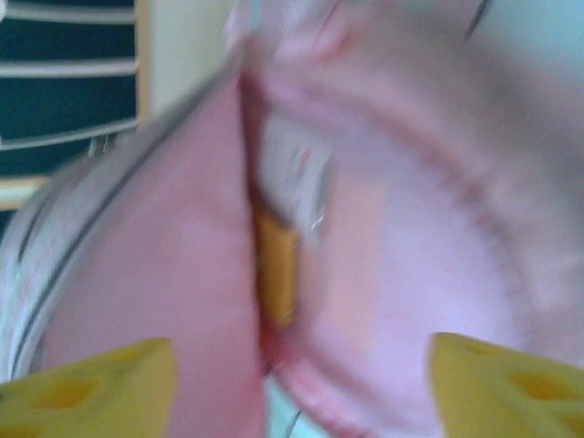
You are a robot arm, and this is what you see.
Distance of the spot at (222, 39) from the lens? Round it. about 0.47 meters
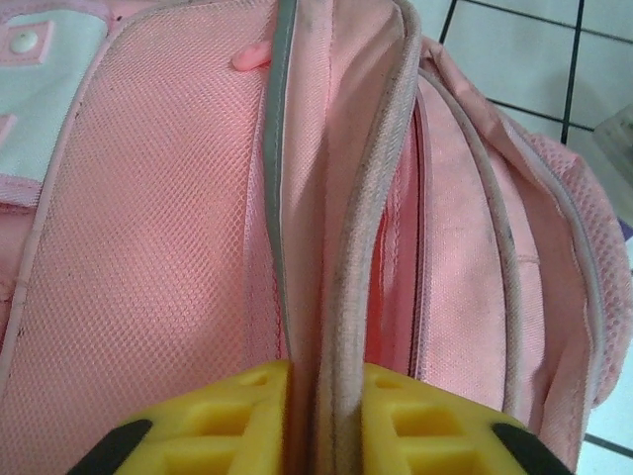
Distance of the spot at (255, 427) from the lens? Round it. about 0.06 meters
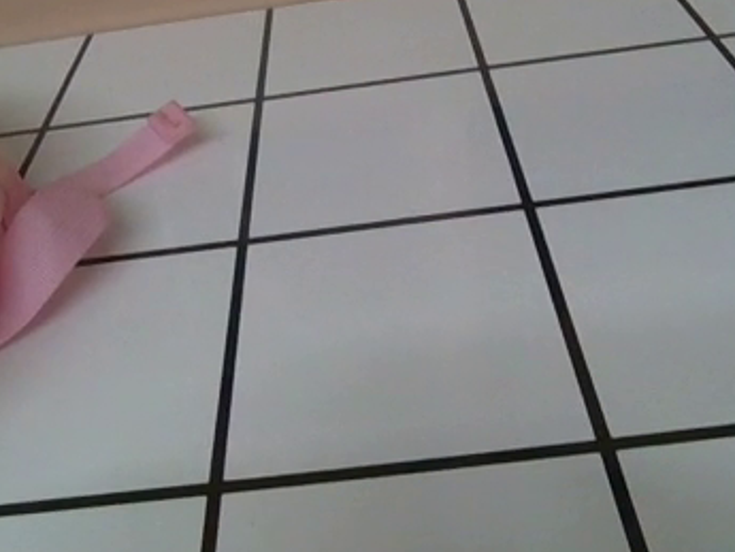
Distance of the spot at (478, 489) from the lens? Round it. about 0.21 meters
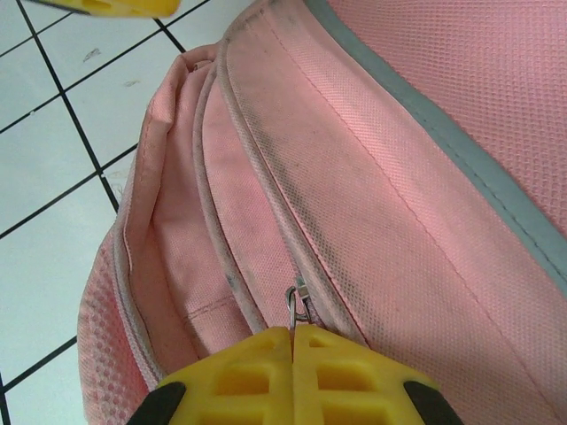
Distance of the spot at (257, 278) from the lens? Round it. about 0.13 meters
